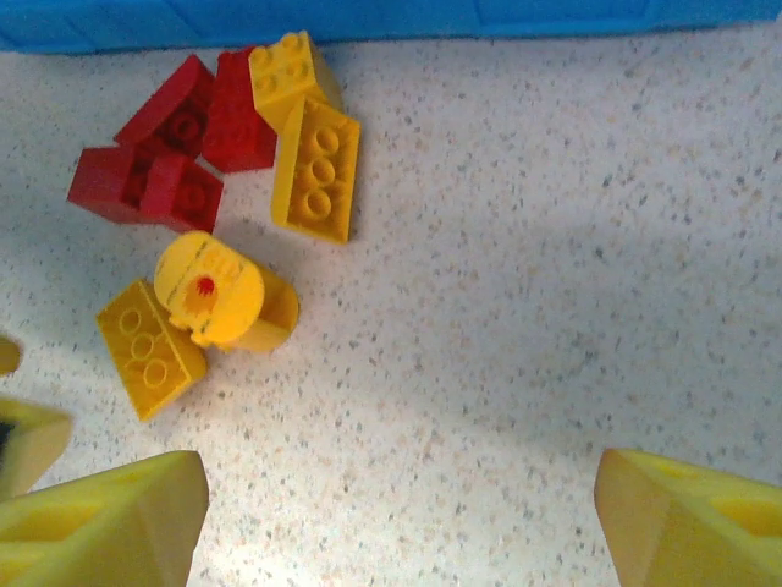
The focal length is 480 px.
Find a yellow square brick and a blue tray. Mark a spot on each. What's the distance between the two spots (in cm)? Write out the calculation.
Yellow square brick: at (288, 70), depth ≈ 21.5 cm
Blue tray: at (33, 25), depth ≈ 28.3 cm
Offset across the image ≈ 17.7 cm
Depth offset = 28.3 - 21.5 = 6.8 cm
Distance = √(offset across the image² + depth offset²) = √(17.7² + 6.8²) = 19.0 cm
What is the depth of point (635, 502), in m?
0.080
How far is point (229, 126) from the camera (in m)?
0.244
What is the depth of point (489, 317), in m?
0.200
